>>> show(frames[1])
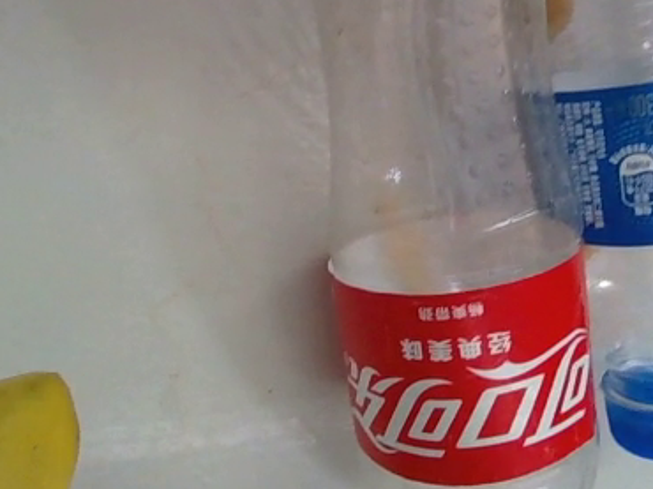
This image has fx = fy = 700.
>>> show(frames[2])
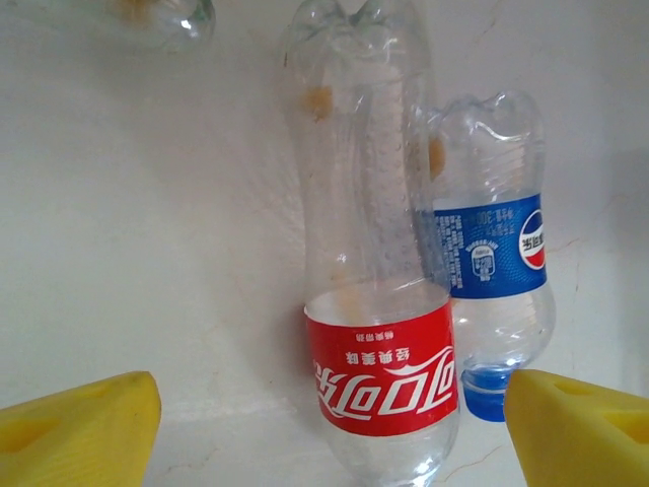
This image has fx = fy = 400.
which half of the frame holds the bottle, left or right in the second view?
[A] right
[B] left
A
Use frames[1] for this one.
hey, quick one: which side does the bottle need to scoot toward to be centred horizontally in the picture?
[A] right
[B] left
B
